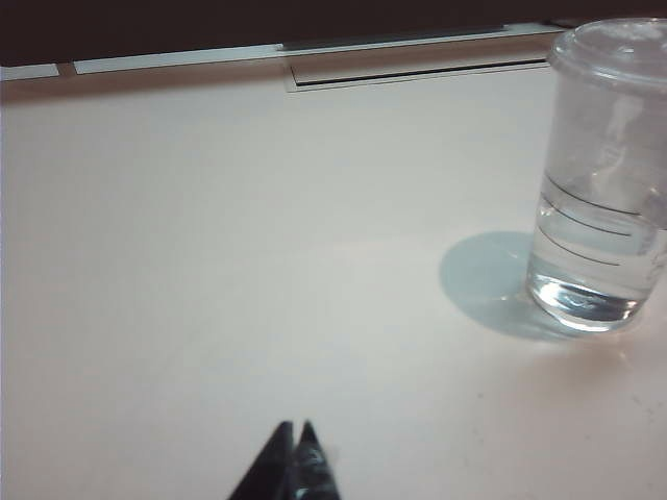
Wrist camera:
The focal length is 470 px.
(1) How far away does the spot at pixel (x=43, y=154) sit from the point where this was shot? [meters] Reply in plain English.
Solution: The camera's distance to the spot at pixel (x=43, y=154) comes out to 0.489 m.
(2) Can you tell how far the spot at pixel (x=176, y=264) is from the camera? [meters] Reply in plain English.
Solution: The scene depth at the spot at pixel (x=176, y=264) is 0.338 m.
(3) What distance is there between the spot at pixel (x=176, y=264) and the spot at pixel (x=508, y=247)? [meters] Reply in plain English.
Solution: Going straight from the spot at pixel (x=176, y=264) to the spot at pixel (x=508, y=247) covers 0.237 m.
(4) whats closer to the camera the spot at pixel (x=650, y=480) or the spot at pixel (x=152, y=426)
Reply in plain English.
Solution: Between the spot at pixel (x=650, y=480) and the spot at pixel (x=152, y=426), the one more in the foreground is the spot at pixel (x=650, y=480).
(5) Is the distance from the camera to the spot at pixel (x=317, y=360) greater than the distance to the spot at pixel (x=508, y=247)? (Y/N)
Solution: N.
(6) depth of the spot at pixel (x=232, y=269)
[meters] Reply in plain English.
Solution: Seen from the camera, the spot at pixel (x=232, y=269) lies at a depth of 0.331 m.
